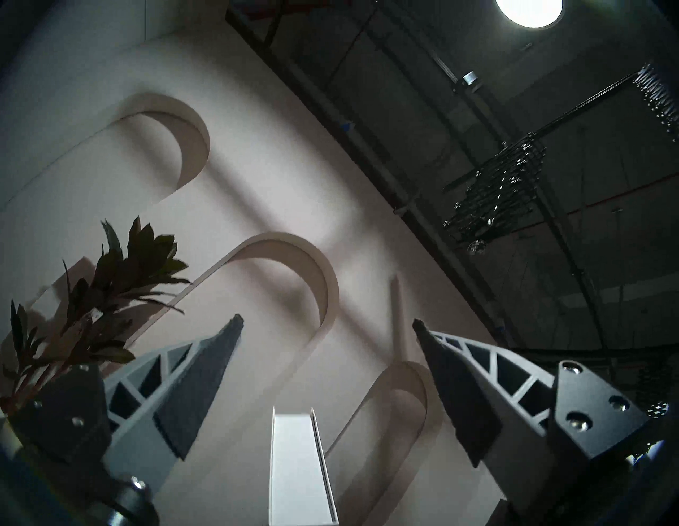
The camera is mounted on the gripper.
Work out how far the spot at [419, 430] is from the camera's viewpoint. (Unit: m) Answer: 2.02
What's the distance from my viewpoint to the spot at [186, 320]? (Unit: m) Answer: 1.50
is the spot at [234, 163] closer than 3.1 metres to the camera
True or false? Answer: true
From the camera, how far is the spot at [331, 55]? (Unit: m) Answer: 3.34
